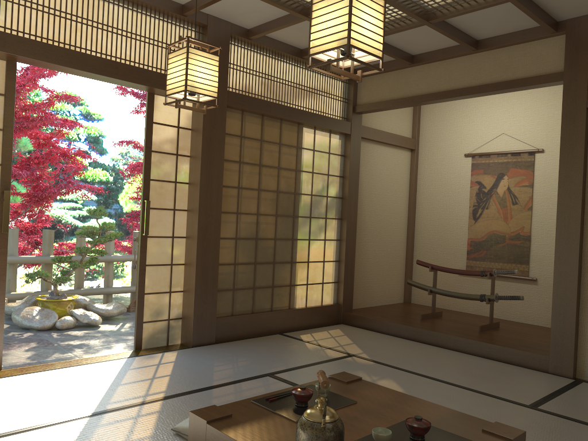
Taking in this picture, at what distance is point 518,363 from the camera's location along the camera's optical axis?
14.8ft

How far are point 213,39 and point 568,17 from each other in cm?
304

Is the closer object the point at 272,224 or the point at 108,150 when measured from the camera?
the point at 272,224

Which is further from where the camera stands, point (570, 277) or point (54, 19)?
point (570, 277)

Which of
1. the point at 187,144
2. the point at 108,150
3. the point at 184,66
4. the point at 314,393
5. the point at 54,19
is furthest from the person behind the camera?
the point at 108,150

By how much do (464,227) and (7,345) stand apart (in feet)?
17.1

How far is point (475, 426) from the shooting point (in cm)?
217

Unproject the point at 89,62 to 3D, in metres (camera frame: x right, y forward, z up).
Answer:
(-1.55, 3.86, 1.20)

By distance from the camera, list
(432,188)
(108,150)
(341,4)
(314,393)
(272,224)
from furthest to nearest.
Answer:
1. (108,150)
2. (432,188)
3. (272,224)
4. (314,393)
5. (341,4)

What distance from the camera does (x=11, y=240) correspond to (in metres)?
6.05

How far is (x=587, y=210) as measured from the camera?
4.21 meters

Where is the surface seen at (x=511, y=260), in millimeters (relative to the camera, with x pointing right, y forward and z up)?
(2557, 5975, -468)

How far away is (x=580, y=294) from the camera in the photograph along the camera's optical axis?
166 inches

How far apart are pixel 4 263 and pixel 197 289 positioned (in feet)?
5.12

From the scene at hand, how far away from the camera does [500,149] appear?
6143mm

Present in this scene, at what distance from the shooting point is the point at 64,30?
12.5 feet

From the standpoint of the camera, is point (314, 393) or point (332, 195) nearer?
point (314, 393)

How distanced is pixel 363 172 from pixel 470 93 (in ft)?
5.60

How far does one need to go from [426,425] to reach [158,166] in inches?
130

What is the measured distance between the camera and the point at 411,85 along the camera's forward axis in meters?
5.48

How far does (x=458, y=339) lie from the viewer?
4927mm

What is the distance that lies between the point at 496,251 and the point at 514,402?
2.88 metres

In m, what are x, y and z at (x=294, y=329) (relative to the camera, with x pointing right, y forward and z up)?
(0.00, 5.51, -1.18)
